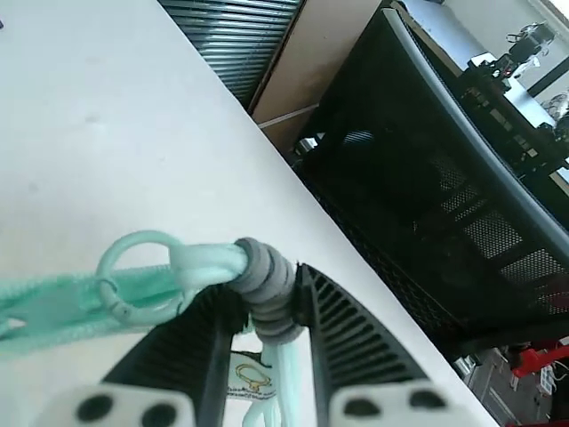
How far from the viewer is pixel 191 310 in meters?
0.111

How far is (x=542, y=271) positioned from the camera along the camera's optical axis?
0.475m

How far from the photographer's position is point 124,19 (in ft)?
1.710

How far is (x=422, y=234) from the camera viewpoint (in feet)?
1.906

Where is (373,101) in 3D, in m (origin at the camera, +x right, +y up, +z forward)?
(0.104, 0.147, 0.529)

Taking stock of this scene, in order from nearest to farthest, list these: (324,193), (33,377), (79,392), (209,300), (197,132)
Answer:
(79,392)
(209,300)
(33,377)
(197,132)
(324,193)

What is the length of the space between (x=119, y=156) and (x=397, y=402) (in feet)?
1.249

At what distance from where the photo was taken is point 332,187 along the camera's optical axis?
65.7cm

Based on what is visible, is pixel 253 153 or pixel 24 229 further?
pixel 253 153

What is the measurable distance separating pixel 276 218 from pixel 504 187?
252mm

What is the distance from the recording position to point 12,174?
32.8 cm

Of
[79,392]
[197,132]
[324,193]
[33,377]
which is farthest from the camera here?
[324,193]

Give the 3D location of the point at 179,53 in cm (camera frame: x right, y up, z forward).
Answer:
(-15.5, 21.5, 54.1)

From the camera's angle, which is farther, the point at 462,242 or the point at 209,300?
the point at 462,242

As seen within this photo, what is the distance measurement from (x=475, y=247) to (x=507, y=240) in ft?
0.163

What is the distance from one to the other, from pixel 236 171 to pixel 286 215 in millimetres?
78

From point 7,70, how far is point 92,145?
0.109 metres

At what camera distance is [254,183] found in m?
0.474

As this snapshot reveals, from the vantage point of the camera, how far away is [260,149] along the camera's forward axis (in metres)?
0.517

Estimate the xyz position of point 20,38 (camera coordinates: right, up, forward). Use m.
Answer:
(-0.283, 0.181, 0.411)

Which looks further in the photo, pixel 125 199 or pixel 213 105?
pixel 213 105

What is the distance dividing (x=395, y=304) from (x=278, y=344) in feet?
1.243

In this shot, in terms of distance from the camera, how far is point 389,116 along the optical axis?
519 millimetres
